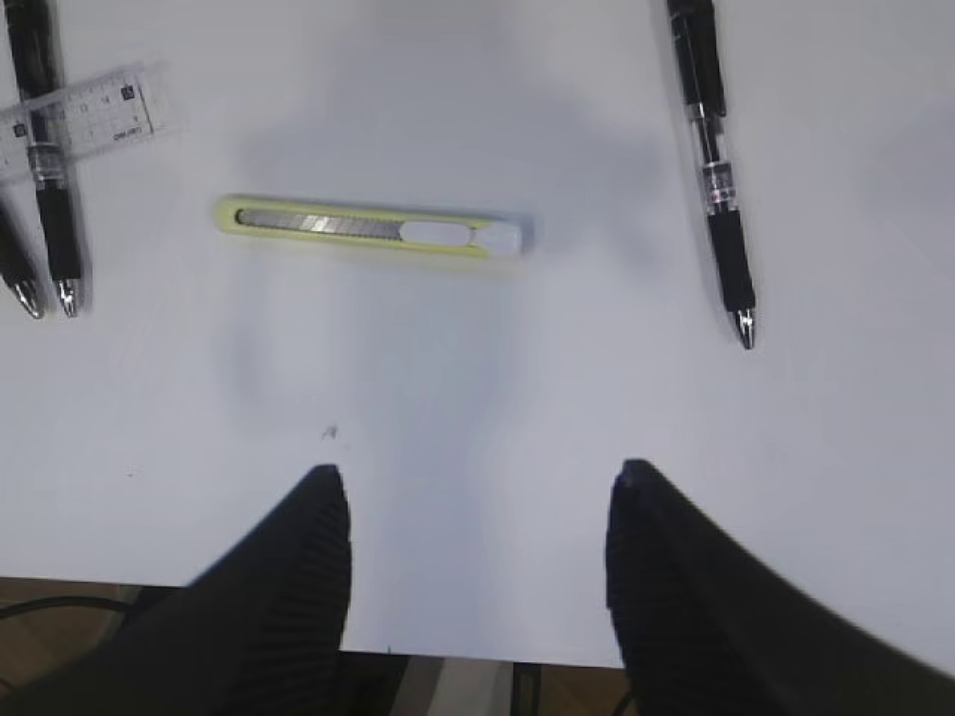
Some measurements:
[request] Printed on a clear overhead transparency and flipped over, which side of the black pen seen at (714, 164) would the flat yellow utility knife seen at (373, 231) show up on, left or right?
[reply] right
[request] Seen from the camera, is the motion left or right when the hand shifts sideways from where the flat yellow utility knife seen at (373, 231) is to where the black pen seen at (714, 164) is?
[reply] right
